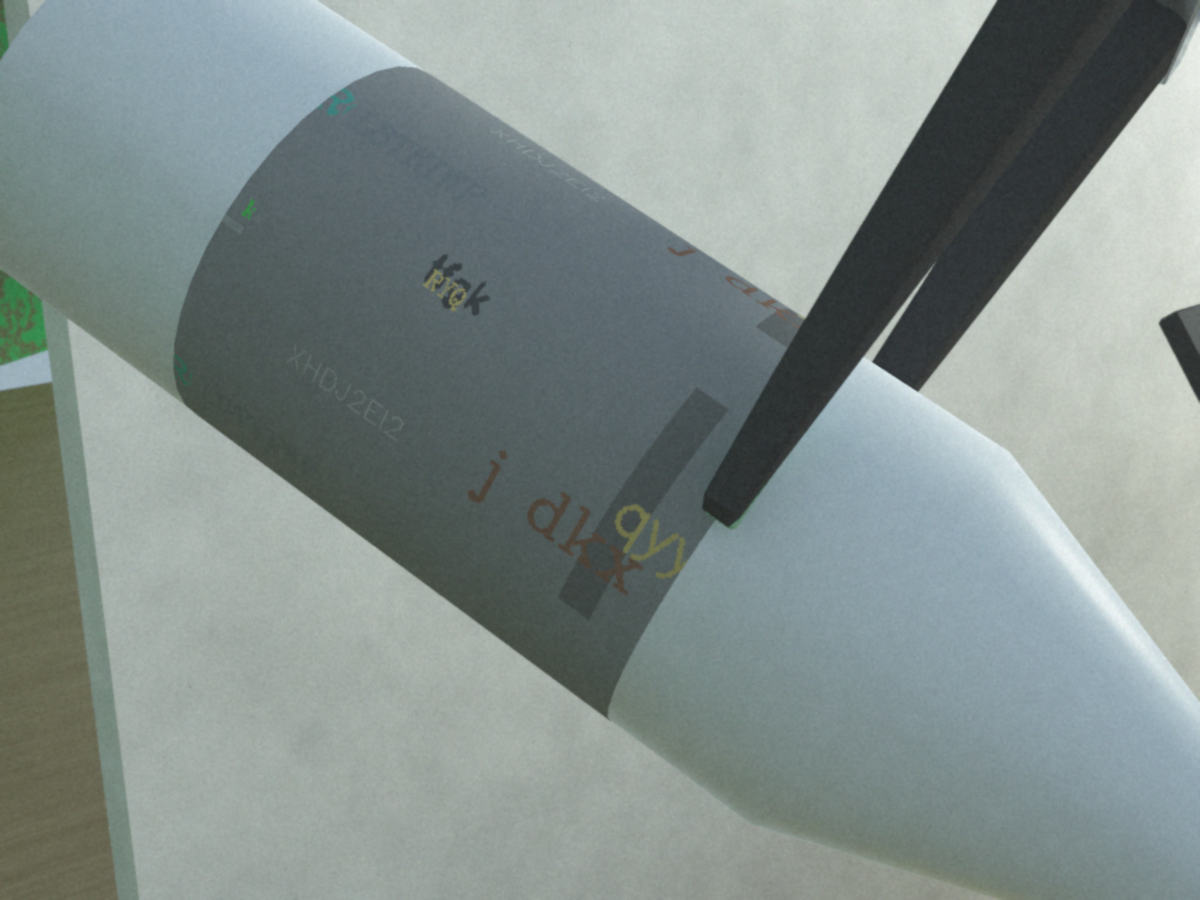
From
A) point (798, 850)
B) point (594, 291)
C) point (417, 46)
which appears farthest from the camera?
point (798, 850)

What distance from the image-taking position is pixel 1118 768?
0.196 meters

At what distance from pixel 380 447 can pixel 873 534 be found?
6.3 cm

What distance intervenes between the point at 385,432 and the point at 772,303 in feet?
0.176

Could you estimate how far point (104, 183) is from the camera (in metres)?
0.219

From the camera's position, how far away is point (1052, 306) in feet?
2.392

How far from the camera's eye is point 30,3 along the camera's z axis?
0.442 m

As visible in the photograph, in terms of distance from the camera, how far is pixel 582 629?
8.11 inches

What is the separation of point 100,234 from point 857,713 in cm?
11.7

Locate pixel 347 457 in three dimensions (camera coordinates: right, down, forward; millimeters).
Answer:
(-33, 1, 215)

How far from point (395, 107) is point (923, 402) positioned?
8.0 centimetres

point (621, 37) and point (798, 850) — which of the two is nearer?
point (621, 37)

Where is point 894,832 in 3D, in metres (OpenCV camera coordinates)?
(0.036, 0.047, 0.202)

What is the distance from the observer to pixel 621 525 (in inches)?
7.86

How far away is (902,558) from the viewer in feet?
0.636

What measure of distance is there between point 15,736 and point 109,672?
1.983 metres

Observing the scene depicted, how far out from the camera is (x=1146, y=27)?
258 millimetres

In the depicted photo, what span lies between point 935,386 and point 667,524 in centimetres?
51.3

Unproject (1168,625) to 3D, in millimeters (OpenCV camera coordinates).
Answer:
(287, 88, 835)

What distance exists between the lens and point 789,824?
0.208 metres

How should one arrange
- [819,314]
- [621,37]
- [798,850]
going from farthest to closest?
1. [798,850]
2. [621,37]
3. [819,314]

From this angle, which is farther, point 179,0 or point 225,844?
point 225,844
